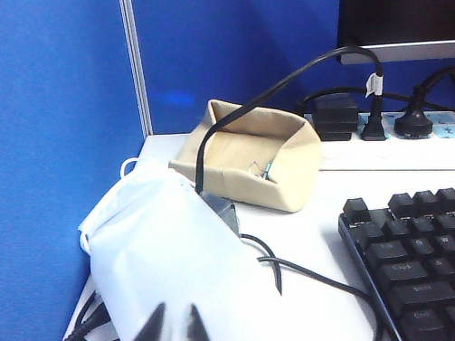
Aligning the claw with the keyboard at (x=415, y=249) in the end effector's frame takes 14.8 centimeters to the right and 12.7 centimeters down.
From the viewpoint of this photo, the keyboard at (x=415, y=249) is 29.3 centimeters away.
